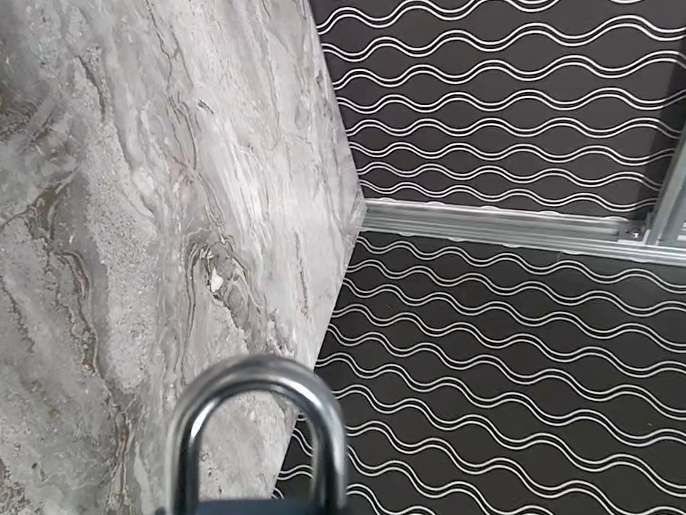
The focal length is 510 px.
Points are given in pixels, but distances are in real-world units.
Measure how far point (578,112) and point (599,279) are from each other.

Roughly 22.8 cm

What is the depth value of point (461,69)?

Roughly 64.7 cm

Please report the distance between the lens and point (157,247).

Roughly 37.7 cm

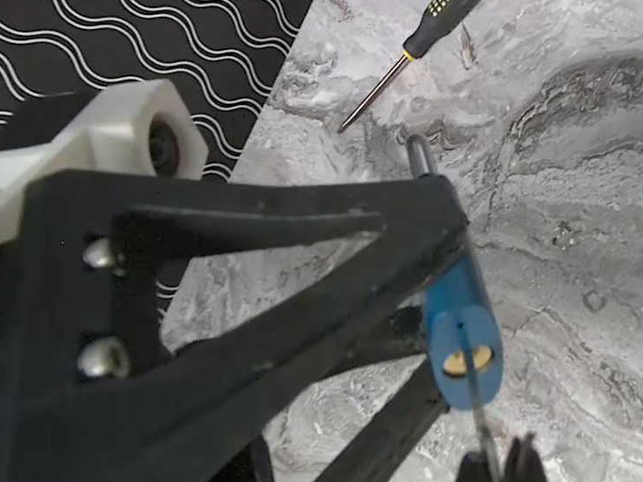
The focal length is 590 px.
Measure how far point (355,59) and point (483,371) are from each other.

Roughly 50.1 cm

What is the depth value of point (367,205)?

Roughly 12.4 cm

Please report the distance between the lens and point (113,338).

Roughly 10.8 cm

